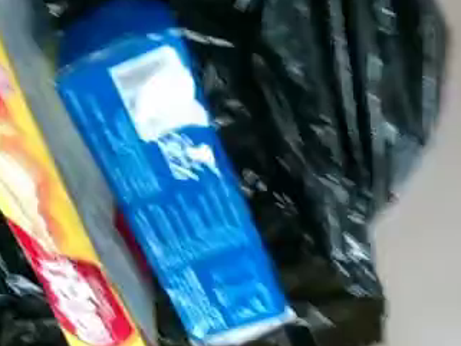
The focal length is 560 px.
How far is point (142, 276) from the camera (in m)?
0.278
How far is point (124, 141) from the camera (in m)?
0.234
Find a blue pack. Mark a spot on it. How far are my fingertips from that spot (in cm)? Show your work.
Where the fingertips would meet: pixel (119, 333), depth ~ 15.6 cm
Blue pack: pixel (128, 91), depth ~ 22.3 cm
Ahead = object depth - fingertip depth = 22.3 - 15.6 = 6.7 cm
Right of the fingertips ~ 0.0 cm
Down from the fingertips ~ -7.5 cm
Distance = sqrt(ahead**2 + right**2 + down**2) = sqrt(6.7**2 + 0.0**2 + (-7.5)**2) = 10.1 cm
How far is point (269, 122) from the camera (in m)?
0.265
